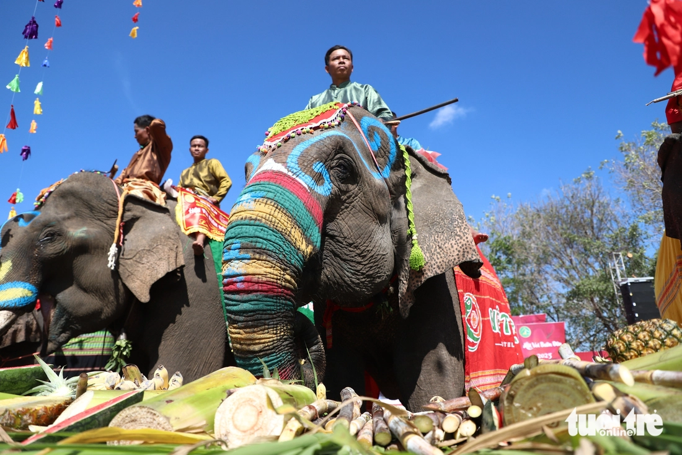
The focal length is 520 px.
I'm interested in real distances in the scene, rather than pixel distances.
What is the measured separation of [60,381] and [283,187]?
1247 mm

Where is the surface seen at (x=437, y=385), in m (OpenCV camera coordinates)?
(0.59, 0.96, 3.20)

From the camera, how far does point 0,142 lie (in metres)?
6.77

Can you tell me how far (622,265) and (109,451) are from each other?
68.4 ft

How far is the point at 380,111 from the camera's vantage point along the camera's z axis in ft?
13.5

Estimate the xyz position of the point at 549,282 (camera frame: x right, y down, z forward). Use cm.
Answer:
(917, 242, 2309)

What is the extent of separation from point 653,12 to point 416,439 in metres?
1.19

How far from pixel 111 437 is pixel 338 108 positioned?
2.42m

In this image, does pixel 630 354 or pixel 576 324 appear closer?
pixel 630 354

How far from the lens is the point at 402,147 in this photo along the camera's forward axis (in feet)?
11.8

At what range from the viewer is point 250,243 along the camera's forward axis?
93.5 inches

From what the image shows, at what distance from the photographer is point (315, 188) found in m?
2.72

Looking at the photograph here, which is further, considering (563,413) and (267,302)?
(267,302)

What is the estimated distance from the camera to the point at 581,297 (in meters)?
21.0

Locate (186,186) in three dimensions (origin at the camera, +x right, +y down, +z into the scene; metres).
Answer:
(-2.05, -0.54, 6.95)

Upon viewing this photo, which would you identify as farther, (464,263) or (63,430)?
(464,263)

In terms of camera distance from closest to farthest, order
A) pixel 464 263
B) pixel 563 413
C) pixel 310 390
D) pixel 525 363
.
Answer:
pixel 563 413
pixel 525 363
pixel 310 390
pixel 464 263

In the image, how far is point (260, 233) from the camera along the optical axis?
94.2 inches

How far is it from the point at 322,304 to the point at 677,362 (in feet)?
7.64

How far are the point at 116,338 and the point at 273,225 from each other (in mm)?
2912

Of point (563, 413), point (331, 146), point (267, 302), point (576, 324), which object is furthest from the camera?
point (576, 324)

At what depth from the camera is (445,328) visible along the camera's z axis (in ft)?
11.0

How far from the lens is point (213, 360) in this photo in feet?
14.4
